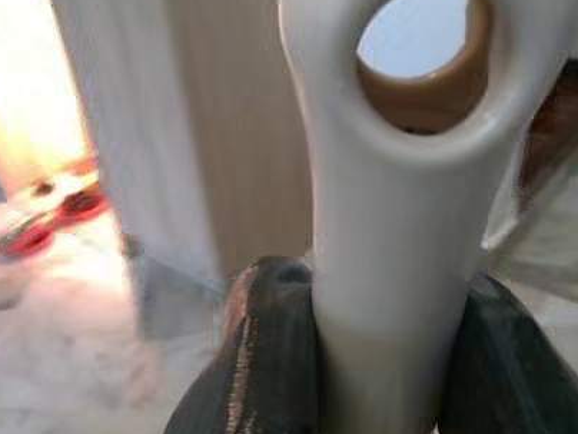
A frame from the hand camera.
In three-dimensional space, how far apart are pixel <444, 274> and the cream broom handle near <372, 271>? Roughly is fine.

9 mm

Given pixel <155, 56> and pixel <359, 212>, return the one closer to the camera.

pixel <359, 212>

